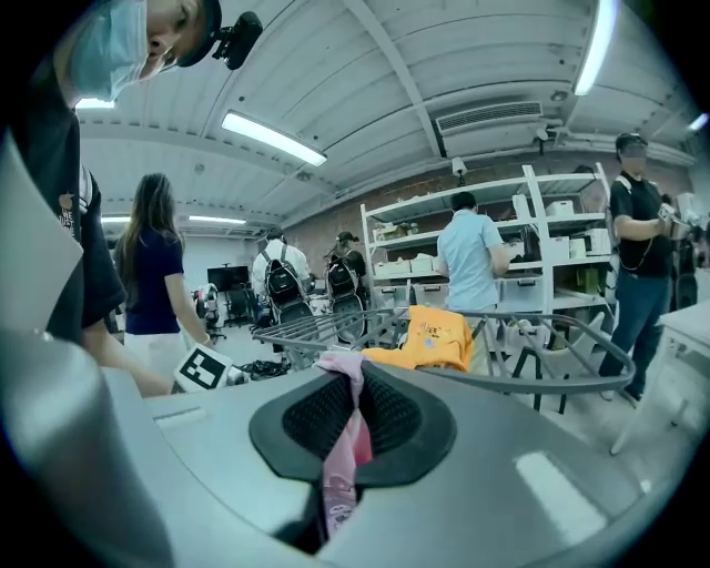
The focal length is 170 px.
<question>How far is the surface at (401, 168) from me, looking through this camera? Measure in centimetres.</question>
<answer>232.3 cm</answer>
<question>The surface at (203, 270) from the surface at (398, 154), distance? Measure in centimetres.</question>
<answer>543.6 cm</answer>
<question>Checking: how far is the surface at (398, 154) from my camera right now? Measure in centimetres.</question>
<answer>222.9 cm</answer>
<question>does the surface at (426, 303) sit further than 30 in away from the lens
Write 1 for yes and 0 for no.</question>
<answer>1</answer>
